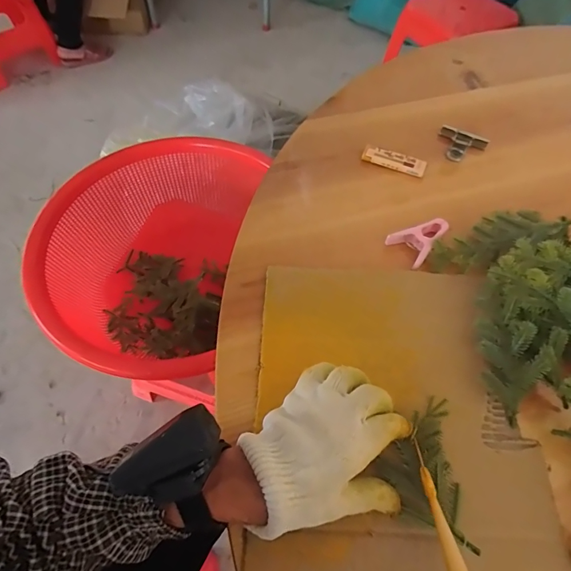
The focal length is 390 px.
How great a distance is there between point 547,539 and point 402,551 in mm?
111

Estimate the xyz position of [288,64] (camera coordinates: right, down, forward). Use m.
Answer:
(0.013, -1.149, 2.045)

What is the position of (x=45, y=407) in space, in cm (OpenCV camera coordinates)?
(-62.8, 31.8, 102.8)

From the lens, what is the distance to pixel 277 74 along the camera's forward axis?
200.6 centimetres

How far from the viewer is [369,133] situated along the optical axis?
535mm

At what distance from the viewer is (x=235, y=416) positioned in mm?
339

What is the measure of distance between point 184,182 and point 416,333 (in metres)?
0.66

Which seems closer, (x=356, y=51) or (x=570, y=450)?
(x=570, y=450)

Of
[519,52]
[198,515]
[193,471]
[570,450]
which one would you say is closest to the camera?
[193,471]

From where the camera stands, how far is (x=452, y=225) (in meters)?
0.46

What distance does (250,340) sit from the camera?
0.38 m

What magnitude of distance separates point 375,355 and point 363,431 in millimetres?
101

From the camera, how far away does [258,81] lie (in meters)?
1.98

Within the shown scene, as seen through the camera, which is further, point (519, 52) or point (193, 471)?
point (519, 52)

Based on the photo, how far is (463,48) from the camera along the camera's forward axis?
65.0 centimetres

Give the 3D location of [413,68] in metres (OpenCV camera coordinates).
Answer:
(0.192, -0.327, 0.591)

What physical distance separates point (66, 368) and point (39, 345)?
115mm

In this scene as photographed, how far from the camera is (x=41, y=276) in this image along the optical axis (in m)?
0.57

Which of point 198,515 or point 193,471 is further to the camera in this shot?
point 198,515

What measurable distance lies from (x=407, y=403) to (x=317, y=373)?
0.306 ft

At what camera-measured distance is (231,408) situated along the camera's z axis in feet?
1.13

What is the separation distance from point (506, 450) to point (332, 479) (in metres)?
0.17

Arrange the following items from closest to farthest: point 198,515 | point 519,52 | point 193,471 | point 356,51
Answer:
point 193,471 → point 198,515 → point 519,52 → point 356,51
